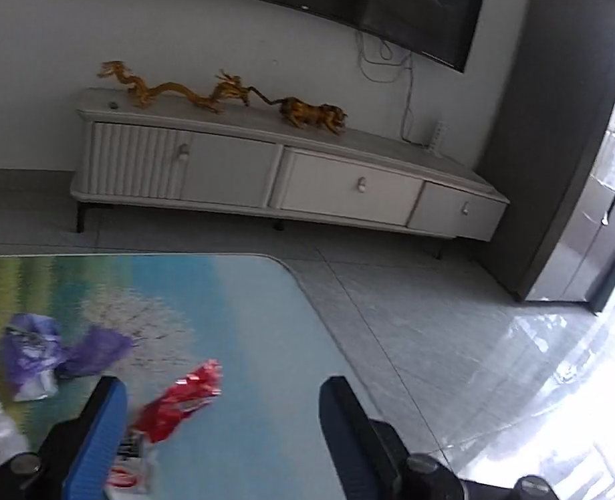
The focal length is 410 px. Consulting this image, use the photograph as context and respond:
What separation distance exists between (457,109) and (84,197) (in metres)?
1.65

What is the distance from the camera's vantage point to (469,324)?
146.2cm

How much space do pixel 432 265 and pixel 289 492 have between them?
1644 mm

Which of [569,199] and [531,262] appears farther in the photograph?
[531,262]

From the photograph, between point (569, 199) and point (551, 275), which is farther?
point (551, 275)

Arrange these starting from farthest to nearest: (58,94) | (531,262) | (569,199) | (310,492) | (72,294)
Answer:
(531,262) → (569,199) → (58,94) → (72,294) → (310,492)

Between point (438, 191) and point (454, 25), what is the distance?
71.9cm

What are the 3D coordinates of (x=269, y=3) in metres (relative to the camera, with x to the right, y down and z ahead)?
(-0.090, -0.862, 1.250)

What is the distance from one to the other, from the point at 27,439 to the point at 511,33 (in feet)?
7.49

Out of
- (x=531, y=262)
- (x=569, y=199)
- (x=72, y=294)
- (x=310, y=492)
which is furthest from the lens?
(x=531, y=262)

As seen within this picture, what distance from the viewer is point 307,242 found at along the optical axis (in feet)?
5.12

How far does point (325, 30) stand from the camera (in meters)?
1.39

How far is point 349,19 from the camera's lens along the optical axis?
1332 millimetres

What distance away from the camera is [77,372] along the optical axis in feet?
0.77

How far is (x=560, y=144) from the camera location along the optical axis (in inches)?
61.77

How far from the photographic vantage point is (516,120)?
5.887ft

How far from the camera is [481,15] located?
1.58 metres

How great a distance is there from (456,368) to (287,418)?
1069 millimetres

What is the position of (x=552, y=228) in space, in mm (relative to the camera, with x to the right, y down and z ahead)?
(1122, -113, 1621)

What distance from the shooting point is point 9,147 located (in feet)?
3.77

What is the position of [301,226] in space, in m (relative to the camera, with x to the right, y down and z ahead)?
(-0.022, -0.096, 1.669)

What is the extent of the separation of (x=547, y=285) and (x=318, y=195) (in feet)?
4.08

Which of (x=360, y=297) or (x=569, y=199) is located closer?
(x=360, y=297)
